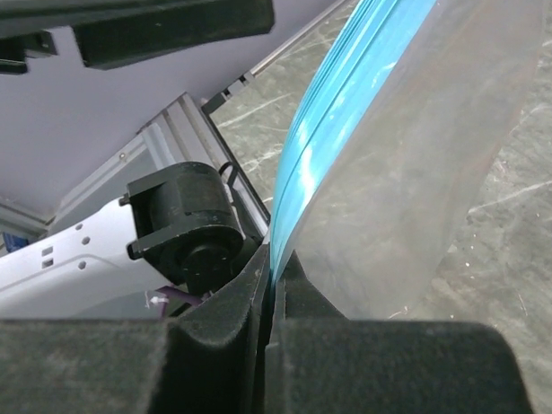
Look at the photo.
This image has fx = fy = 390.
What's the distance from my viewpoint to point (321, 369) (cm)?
Close to 3.1 centimetres.
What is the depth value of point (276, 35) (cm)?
Maybe 55.8 centimetres.
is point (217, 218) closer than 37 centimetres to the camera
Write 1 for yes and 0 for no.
1
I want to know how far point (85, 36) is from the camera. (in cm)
Point (85, 36) sits about 15.3 centimetres away.
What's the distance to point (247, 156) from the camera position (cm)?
Roughly 47.1 centimetres from the viewpoint.
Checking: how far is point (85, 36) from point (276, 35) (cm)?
About 44.9 centimetres, straight-line.
